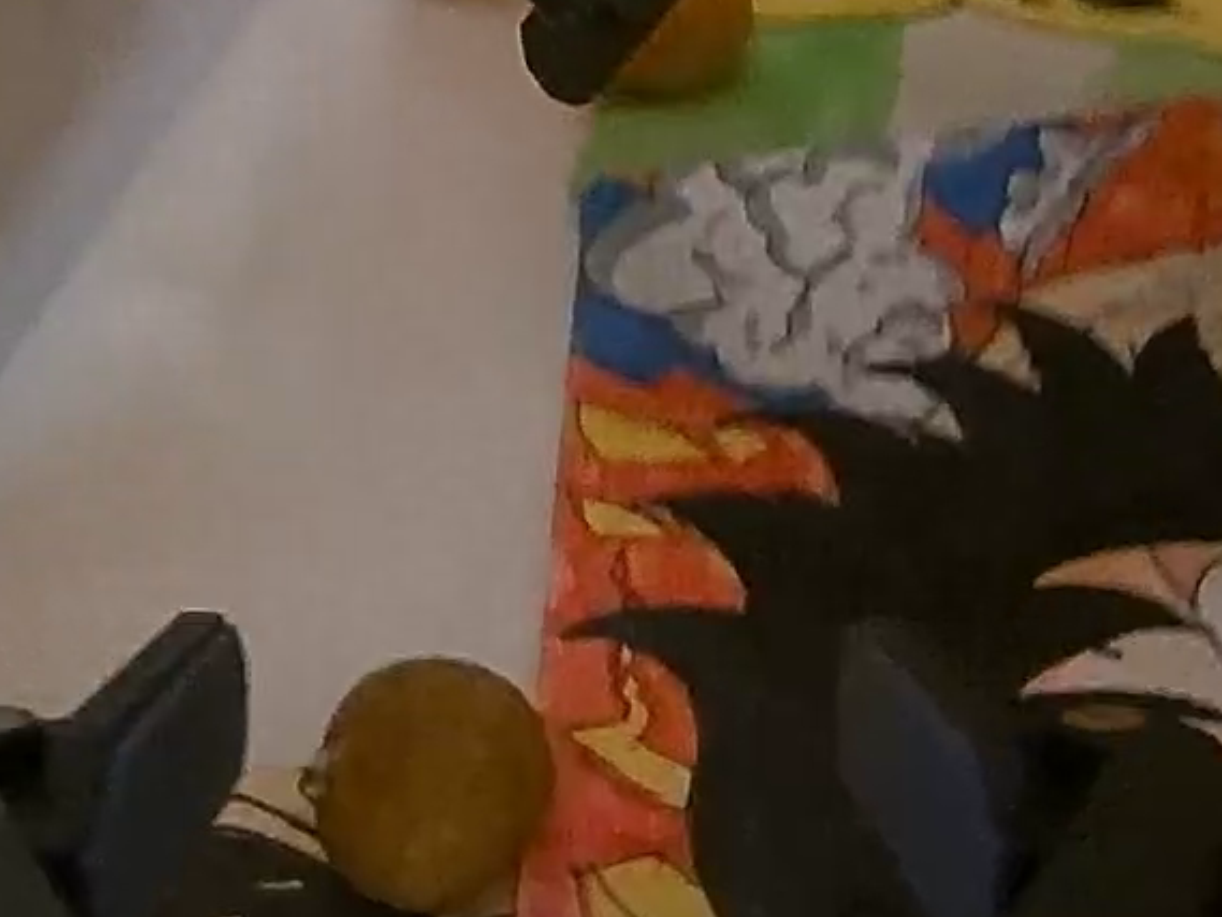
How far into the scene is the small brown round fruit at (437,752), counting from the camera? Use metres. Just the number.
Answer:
0.167
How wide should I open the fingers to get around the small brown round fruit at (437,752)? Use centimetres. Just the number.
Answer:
2.6
